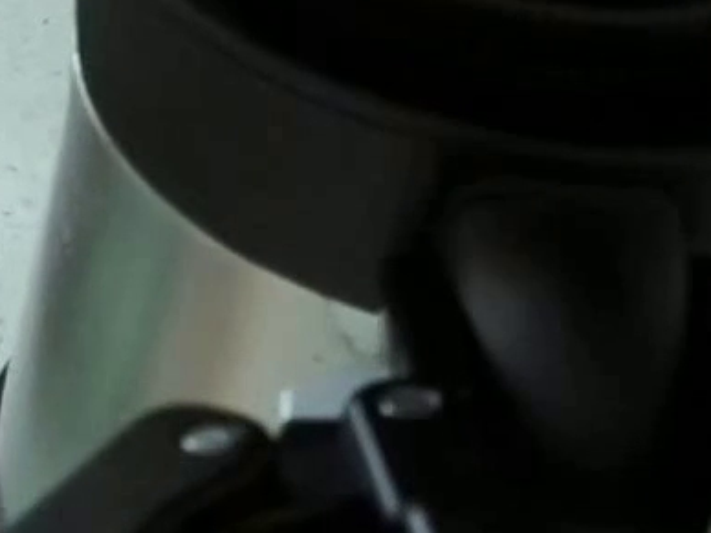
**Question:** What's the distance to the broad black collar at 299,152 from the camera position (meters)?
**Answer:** 0.151

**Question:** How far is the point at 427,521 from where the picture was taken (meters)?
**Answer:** 0.101

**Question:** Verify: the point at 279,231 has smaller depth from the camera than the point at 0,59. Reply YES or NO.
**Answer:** YES

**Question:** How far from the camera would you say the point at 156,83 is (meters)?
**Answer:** 0.158

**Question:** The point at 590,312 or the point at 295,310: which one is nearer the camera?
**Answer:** point at 590,312

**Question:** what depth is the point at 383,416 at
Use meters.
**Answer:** 0.125

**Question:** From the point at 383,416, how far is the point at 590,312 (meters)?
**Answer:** 0.027

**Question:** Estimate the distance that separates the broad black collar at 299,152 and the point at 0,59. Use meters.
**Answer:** 0.367

